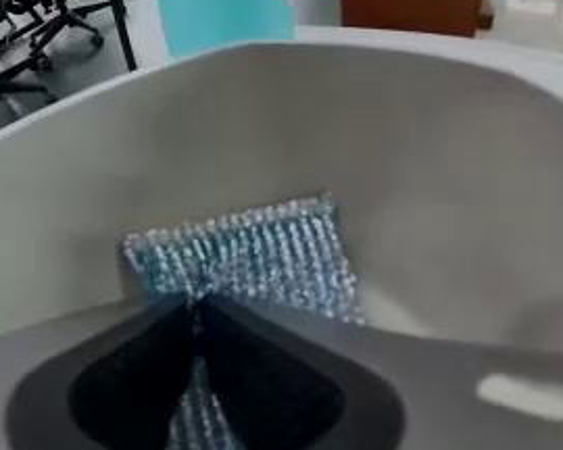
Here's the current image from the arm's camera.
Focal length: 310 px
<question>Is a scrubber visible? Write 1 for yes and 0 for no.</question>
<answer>1</answer>
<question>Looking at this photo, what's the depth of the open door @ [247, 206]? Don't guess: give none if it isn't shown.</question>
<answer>none</answer>
